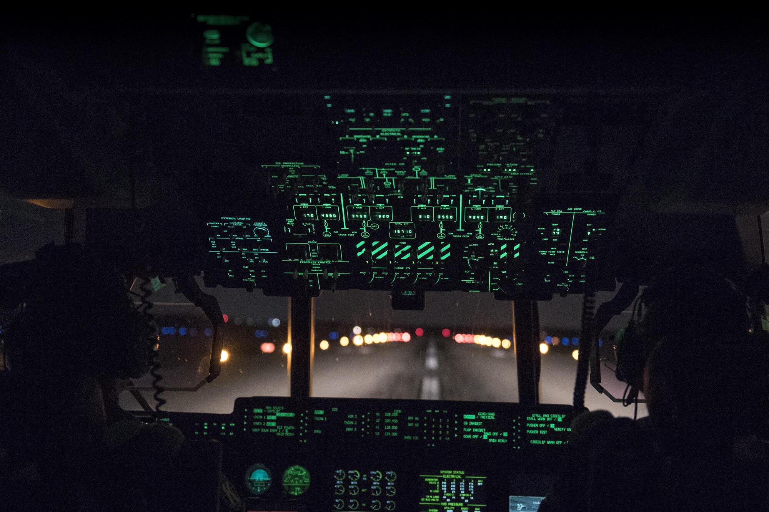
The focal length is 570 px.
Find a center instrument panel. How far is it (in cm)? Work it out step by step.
Location: (410, 198)
Opposite edges: (207, 198), (613, 194)
Apparent size = √((613 - 207)² + (198 - 194)²) = 406 px
Physical size ≈ 115.0 cm
Distance = focal length · physical size / apparent size = 570 · 115.0 / 406 = 161.5 cm
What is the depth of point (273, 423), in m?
1.761
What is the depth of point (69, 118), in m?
1.384
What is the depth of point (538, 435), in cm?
172.7
